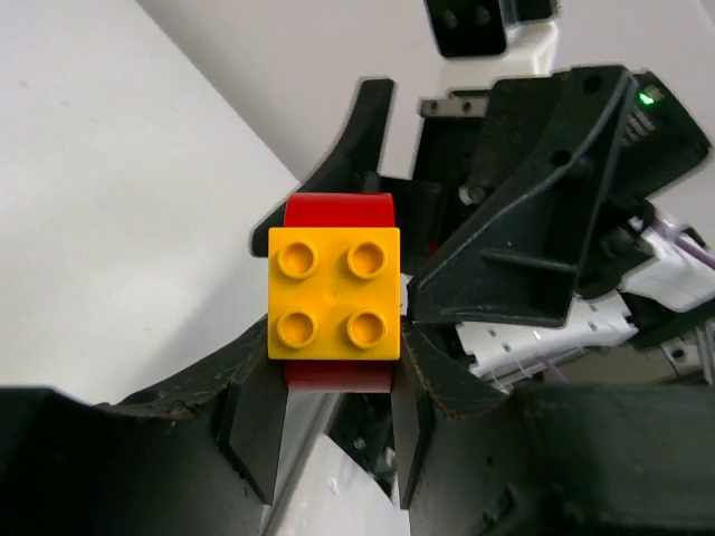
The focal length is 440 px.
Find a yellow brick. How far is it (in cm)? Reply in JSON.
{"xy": [333, 278], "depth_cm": 10.9}
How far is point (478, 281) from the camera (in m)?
0.150
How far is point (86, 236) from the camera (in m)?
0.398
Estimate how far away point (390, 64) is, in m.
0.640
